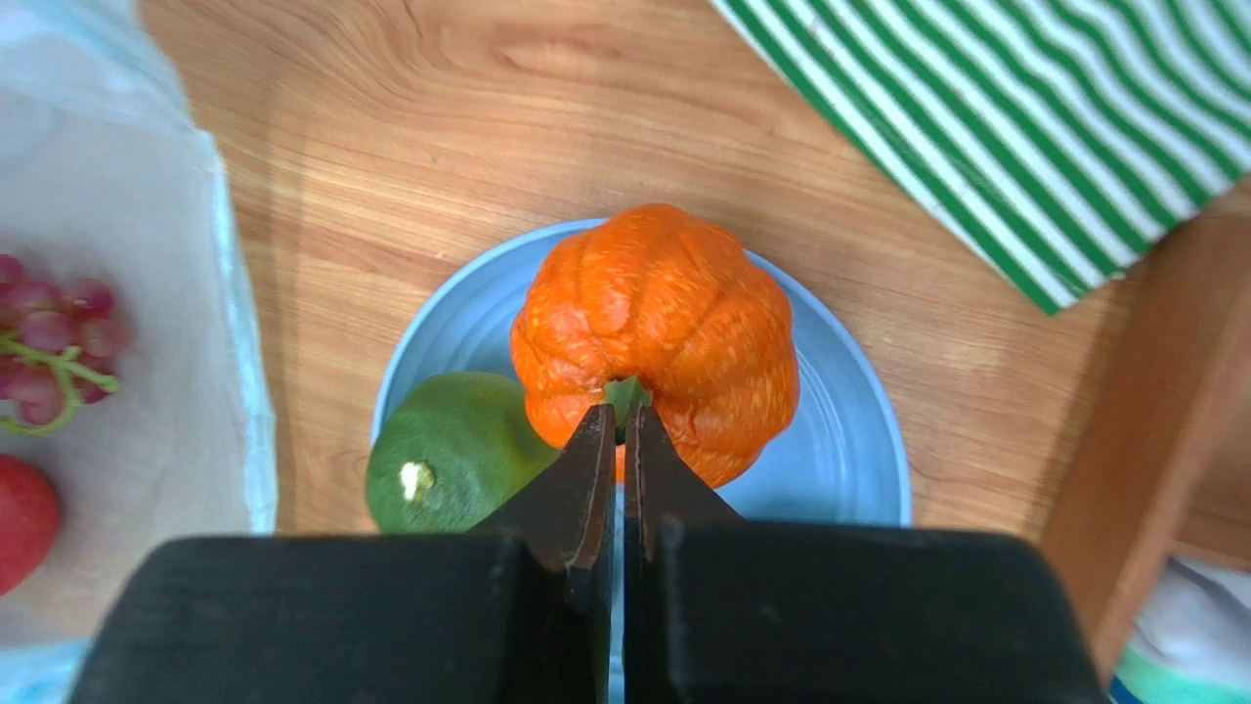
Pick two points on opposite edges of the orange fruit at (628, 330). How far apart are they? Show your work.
Physical span ≈ 7.4 cm
Edge pixels: (525, 303), (798, 374)
Span in pixels = sqrt((798 - 525)^2 + (374 - 303)^2) = 282 px
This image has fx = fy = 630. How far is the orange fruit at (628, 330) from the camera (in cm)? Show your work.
Depth = focal length * physical span / span in pixels = 630 * 7.4 / 282 = 16.5 cm
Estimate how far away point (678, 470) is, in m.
0.102
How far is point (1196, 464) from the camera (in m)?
0.165
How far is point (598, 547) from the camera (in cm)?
7.1
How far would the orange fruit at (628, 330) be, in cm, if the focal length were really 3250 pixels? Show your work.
Depth = focal length * physical span / span in pixels = 3250 * 7.4 / 282 = 85.3 cm
